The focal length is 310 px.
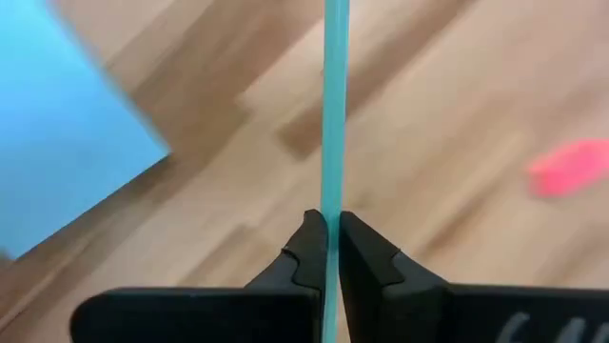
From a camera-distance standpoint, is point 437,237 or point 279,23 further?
point 437,237

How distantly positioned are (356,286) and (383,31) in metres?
0.13

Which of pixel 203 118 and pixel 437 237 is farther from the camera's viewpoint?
pixel 437 237

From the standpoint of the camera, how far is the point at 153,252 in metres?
0.15

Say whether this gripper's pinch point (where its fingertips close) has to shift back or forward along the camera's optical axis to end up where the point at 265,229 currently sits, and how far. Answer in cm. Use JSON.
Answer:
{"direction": "forward", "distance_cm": 5.0}

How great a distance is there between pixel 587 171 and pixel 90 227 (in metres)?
0.30

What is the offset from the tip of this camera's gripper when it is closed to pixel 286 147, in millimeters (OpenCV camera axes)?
(-20, -32, 43)

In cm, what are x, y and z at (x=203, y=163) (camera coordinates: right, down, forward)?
(-4.8, -0.5, 14.4)

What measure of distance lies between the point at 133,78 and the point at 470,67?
0.17 m

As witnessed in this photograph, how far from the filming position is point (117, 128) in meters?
0.13

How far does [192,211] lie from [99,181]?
0.04m

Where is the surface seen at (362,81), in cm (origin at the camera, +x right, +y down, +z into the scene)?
(2.8, -4.6, 15.4)

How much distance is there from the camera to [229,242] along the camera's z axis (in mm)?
156

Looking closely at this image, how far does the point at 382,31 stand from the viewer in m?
0.15

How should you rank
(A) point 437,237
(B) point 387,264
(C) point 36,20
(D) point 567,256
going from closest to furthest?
1. (B) point 387,264
2. (C) point 36,20
3. (A) point 437,237
4. (D) point 567,256

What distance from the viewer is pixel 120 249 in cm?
14.2

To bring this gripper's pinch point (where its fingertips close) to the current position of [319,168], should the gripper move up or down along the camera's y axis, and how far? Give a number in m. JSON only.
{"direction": "up", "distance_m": 0.022}

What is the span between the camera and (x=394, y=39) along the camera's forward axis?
153 millimetres

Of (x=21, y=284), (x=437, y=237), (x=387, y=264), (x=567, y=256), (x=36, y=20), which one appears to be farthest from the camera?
(x=567, y=256)

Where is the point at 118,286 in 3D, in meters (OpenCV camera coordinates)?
(-0.090, 0.054, 0.146)

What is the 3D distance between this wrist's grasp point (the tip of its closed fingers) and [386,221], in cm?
7.8

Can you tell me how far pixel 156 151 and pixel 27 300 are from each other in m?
0.09

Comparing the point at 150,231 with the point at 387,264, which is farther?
the point at 150,231

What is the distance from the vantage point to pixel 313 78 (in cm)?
14.8

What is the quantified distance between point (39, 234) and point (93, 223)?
0.068ft

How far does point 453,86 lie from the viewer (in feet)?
0.55

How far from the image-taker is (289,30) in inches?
5.50
